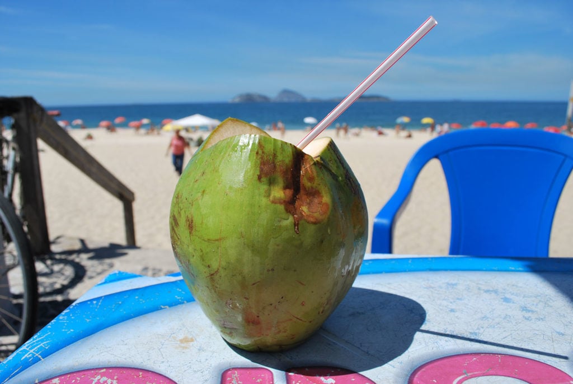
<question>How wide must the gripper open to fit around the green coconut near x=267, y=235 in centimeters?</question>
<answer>About 17.5 centimetres</answer>
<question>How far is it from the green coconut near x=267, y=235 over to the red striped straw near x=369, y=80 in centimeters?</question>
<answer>About 16.8 centimetres</answer>
